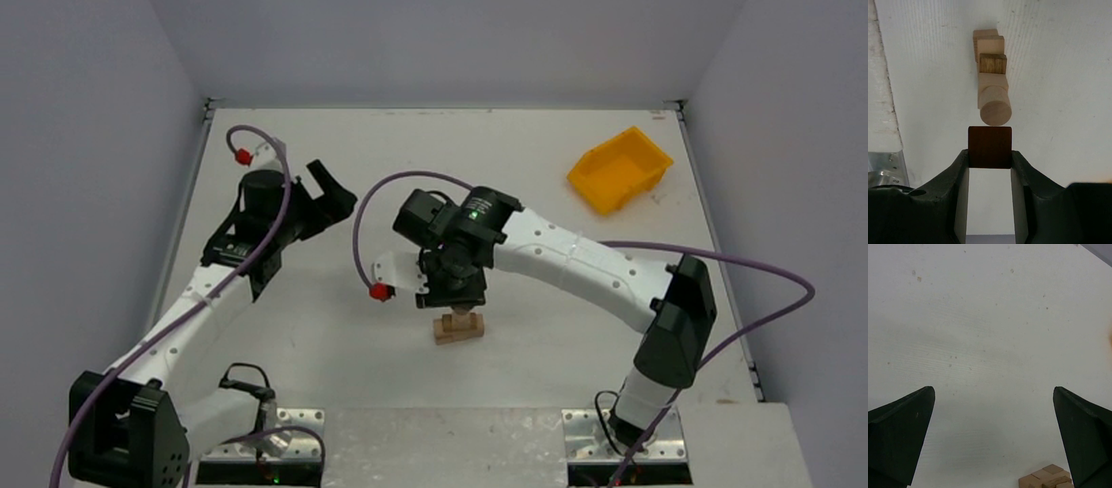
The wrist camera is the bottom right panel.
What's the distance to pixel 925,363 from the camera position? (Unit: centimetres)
29.9 cm.
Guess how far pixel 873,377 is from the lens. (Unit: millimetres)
268 mm.
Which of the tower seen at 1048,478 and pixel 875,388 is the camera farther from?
The tower seen at 1048,478.
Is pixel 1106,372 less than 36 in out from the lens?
Yes.
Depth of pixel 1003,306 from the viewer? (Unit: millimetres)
374 mm.
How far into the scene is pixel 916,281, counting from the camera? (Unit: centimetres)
30.3 cm.
